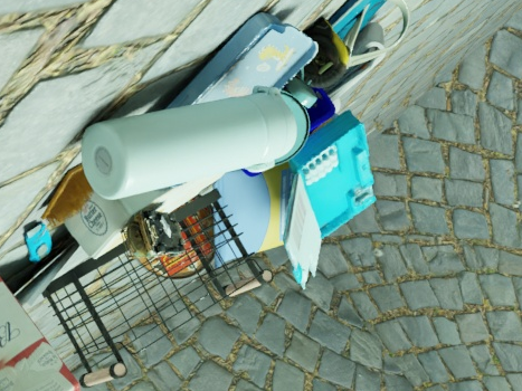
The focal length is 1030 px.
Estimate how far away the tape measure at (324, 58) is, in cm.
110.5
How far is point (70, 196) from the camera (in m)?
0.977
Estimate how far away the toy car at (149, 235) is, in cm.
103.1
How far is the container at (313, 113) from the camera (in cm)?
119.1
